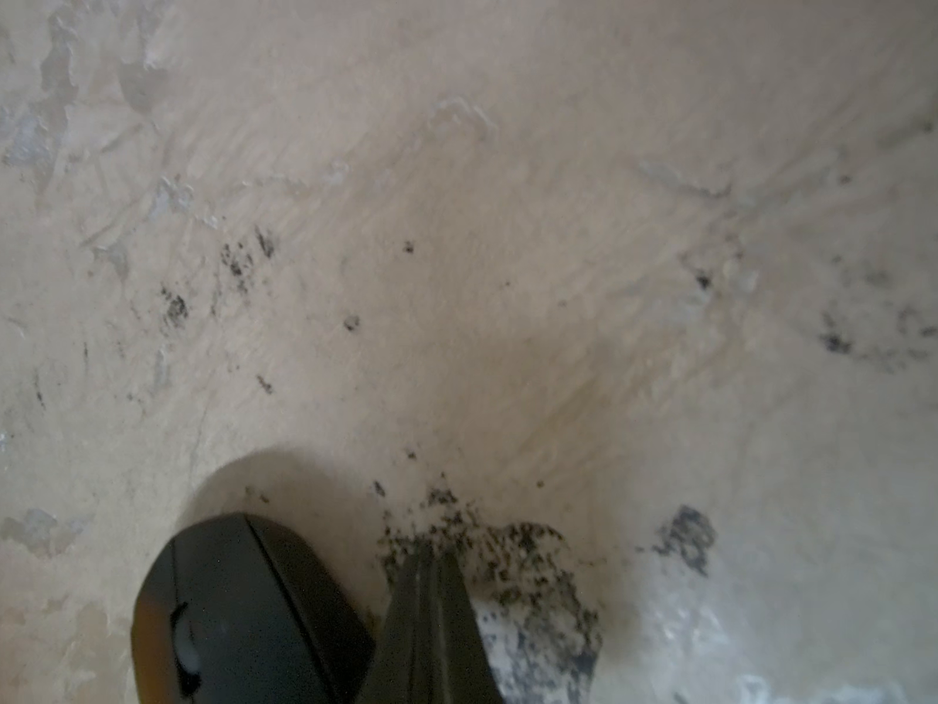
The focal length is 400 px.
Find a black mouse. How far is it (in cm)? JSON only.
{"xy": [249, 629], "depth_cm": 9.0}
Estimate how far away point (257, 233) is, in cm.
11.2
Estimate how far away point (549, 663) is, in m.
0.093
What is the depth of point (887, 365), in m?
0.077
